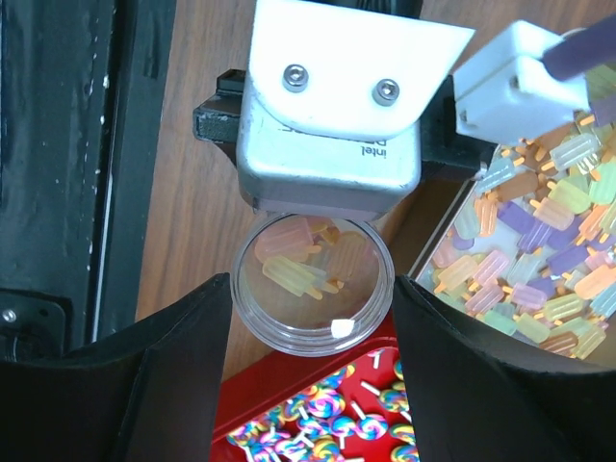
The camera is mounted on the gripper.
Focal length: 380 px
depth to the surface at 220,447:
31.1 cm
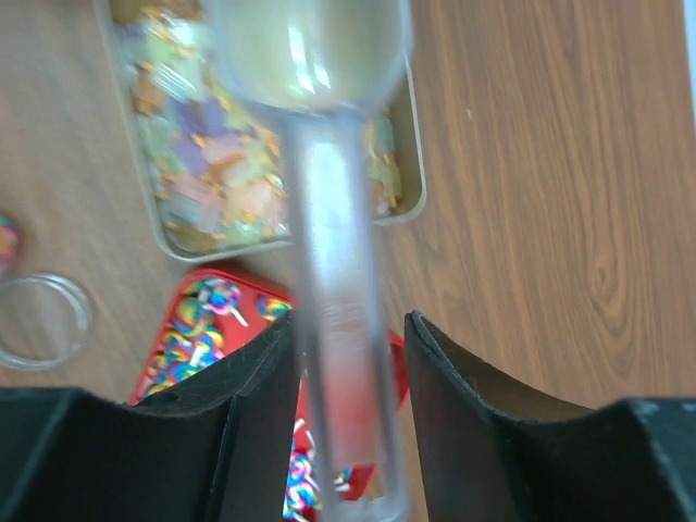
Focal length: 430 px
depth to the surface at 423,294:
38.5 cm
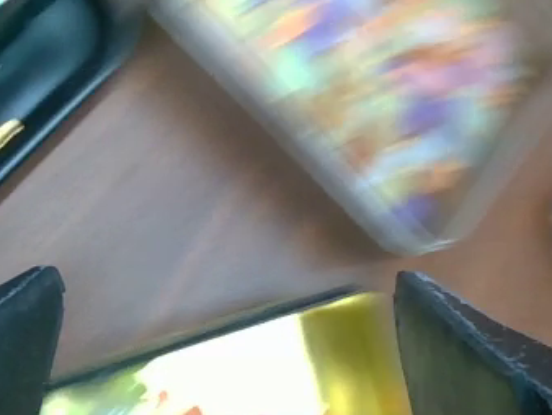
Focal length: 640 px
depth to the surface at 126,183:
29.3 cm
